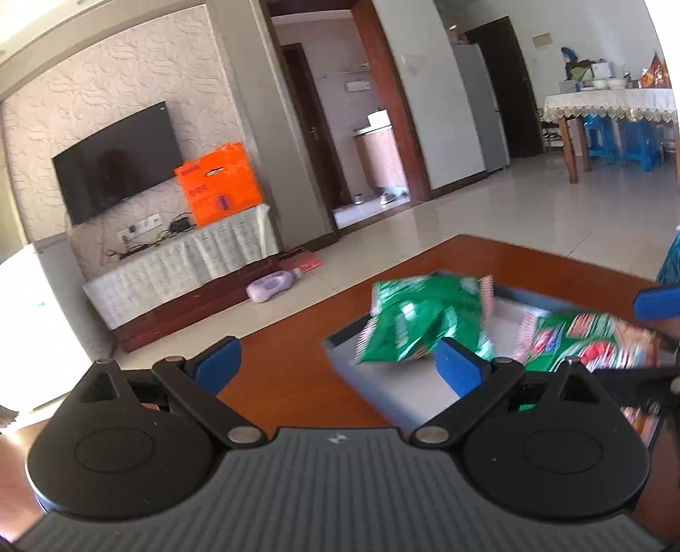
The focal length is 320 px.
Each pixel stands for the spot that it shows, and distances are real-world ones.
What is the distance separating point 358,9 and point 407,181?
1818mm

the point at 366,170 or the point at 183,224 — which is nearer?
the point at 183,224

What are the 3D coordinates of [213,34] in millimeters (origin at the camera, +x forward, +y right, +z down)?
(1763, -942, -1740)

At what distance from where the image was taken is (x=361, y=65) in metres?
3.521

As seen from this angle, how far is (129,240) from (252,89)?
1.396m

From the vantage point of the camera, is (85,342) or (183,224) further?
(183,224)

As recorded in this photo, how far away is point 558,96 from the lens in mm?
1782

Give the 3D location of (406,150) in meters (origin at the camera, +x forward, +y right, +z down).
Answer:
(2.727, 0.633, -1.050)

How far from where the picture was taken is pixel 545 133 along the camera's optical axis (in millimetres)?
3502

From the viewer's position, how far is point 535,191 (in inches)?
86.21

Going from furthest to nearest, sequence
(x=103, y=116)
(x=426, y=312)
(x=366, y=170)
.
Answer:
(x=366, y=170)
(x=103, y=116)
(x=426, y=312)

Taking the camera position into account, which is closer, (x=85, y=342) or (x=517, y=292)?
(x=517, y=292)

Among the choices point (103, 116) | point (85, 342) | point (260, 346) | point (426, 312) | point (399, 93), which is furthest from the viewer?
point (399, 93)

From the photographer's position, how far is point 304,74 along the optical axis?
10.754ft

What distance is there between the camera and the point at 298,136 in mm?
2183

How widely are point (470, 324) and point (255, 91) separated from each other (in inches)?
89.90

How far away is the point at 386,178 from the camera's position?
3.491 metres

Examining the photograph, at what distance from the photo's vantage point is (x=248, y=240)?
180.5 centimetres

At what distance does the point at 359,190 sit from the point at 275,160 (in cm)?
189.8

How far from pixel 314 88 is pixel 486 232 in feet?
9.127

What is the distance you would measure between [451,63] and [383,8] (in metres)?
0.922

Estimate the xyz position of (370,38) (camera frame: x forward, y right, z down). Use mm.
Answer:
(2345, 300, -2079)

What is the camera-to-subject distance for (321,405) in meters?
0.289
